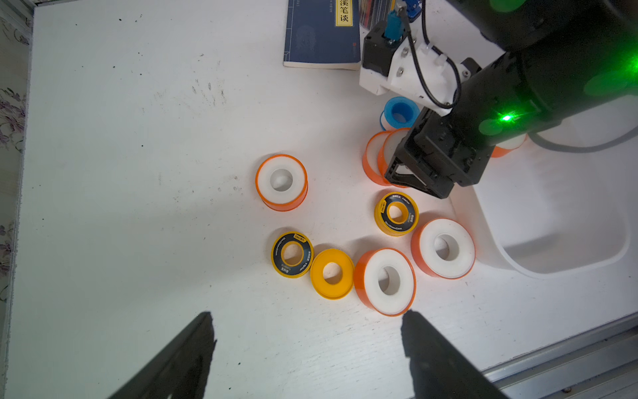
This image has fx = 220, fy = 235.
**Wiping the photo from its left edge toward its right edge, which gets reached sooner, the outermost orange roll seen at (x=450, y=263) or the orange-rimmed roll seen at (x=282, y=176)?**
the orange-rimmed roll

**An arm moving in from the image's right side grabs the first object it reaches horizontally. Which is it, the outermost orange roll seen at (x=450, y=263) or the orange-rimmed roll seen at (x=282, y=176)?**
the outermost orange roll

